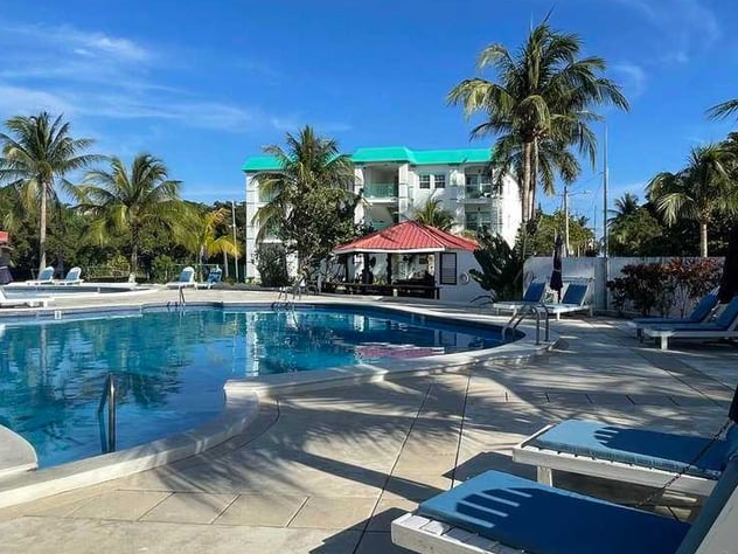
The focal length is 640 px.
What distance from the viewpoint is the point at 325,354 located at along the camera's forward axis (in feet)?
44.7

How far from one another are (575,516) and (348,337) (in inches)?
538

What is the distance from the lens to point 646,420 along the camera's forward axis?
19.4 ft

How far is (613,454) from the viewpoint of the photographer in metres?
3.67

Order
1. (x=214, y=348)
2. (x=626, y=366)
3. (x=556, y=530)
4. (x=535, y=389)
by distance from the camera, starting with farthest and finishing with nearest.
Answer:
(x=214, y=348)
(x=626, y=366)
(x=535, y=389)
(x=556, y=530)

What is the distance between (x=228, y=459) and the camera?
16.5 ft

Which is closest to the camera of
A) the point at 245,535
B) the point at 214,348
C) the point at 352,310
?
the point at 245,535

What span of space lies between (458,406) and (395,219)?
3459 centimetres

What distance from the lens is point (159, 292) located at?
1176 inches

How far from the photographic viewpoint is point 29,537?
12.3 feet

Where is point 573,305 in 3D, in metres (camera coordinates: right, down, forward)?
(5.37, 0.75, 16.19)

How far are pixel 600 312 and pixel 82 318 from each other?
16.1 meters

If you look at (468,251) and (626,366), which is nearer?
(626,366)

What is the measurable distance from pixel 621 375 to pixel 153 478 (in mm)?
6148

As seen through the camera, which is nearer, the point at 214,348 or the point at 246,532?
the point at 246,532

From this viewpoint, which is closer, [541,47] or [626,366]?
[626,366]

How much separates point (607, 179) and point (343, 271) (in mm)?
14692

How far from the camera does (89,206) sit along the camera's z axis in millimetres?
40050

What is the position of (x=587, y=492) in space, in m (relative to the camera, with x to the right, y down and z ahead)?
(1.47, 1.44, 4.17)

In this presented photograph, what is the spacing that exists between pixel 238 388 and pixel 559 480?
4.10 metres

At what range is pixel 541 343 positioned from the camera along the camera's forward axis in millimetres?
11218

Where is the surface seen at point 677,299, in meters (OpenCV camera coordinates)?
(8.13, 0.60, 16.04)

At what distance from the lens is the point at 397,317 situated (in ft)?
66.4
